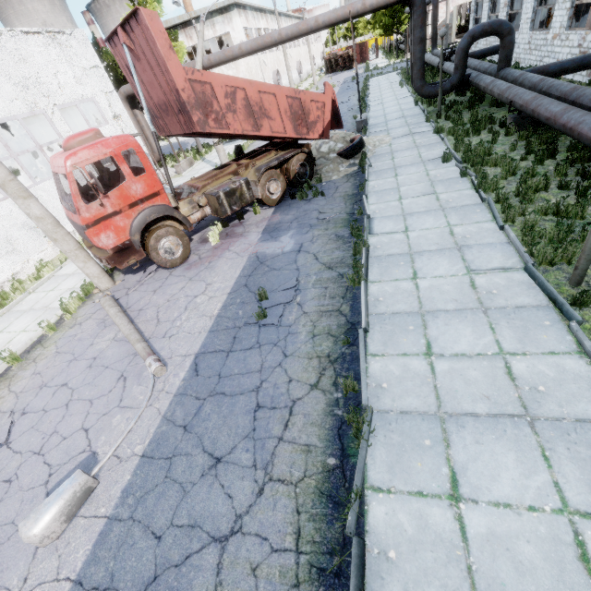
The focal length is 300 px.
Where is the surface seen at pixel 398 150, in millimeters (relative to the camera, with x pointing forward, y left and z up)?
(12688, -4421, 6205)

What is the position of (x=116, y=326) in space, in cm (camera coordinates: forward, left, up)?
(769, 465, -81)

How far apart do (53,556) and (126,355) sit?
139 inches

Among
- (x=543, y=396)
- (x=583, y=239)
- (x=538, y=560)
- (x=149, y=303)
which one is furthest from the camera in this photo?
(x=149, y=303)

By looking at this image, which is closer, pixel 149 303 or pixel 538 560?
pixel 538 560

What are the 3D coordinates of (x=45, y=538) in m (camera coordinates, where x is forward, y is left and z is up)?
(3.88, 3.28, -3.20)

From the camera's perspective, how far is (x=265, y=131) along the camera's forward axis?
974cm

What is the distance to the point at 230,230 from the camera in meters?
10.7

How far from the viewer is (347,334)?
18.0 ft

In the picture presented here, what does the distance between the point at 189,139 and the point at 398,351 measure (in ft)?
121

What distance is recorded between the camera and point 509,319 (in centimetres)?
487

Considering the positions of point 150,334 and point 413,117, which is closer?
point 150,334

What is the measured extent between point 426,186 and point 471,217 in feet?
7.89

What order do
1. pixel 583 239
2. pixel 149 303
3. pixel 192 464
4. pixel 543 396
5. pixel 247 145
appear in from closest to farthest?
pixel 543 396, pixel 192 464, pixel 583 239, pixel 149 303, pixel 247 145

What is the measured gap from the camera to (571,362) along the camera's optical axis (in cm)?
410

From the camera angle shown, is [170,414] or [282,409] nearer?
[282,409]

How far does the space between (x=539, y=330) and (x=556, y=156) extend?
291 inches

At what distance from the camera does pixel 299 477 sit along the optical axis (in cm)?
384

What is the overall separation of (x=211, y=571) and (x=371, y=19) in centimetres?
8983

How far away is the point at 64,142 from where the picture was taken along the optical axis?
7555 mm

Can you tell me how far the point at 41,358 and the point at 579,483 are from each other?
10340 millimetres

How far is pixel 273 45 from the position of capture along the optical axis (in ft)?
49.7

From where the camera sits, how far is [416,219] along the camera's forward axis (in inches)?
316
